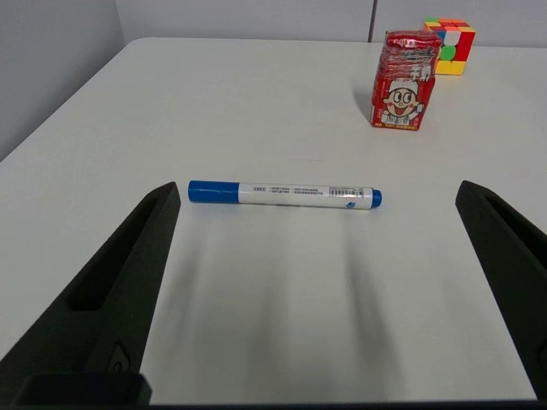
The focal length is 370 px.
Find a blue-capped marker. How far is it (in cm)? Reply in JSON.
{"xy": [207, 191], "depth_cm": 27.3}
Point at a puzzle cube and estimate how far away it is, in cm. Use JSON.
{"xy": [453, 30], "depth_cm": 45.5}
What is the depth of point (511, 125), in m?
0.390
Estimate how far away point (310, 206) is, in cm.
28.0
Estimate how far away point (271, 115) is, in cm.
39.1
